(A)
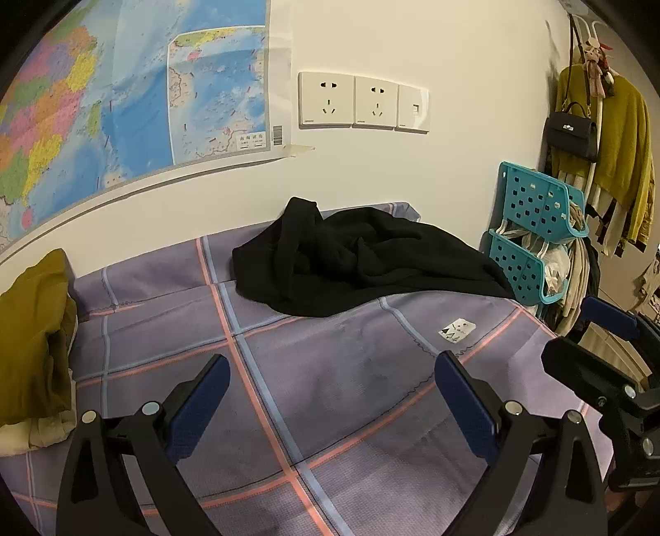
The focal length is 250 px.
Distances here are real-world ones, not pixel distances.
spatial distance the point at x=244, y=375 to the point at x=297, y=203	23.4 centimetres
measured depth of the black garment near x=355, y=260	30.3 centimetres
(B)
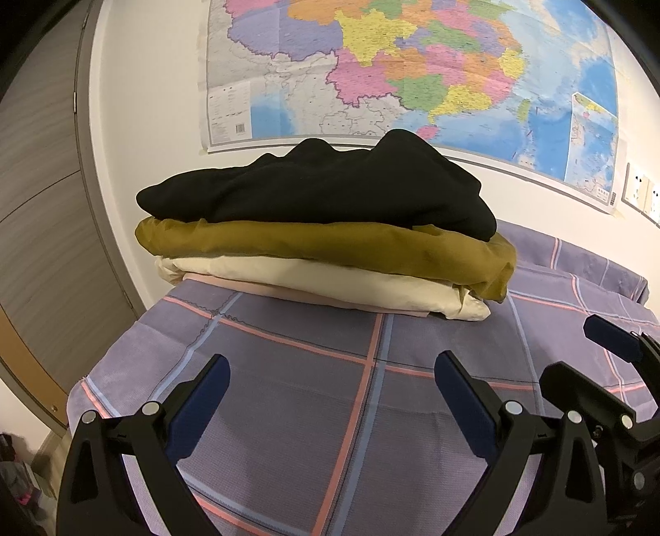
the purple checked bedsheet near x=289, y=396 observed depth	19.1 centimetres
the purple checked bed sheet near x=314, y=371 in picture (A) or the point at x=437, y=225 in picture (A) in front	the purple checked bed sheet near x=314, y=371 in picture (A)
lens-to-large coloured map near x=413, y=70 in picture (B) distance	29.8 centimetres
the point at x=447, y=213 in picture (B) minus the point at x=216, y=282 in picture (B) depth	-8.4 centimetres
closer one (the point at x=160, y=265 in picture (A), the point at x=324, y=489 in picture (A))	the point at x=324, y=489 in picture (A)
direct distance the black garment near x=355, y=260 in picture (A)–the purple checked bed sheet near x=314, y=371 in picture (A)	14.0 centimetres
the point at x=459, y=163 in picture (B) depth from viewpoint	36.8 centimetres
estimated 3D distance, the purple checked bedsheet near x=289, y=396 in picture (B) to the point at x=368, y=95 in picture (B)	46.1 centimetres
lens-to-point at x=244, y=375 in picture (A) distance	22.4 centimetres
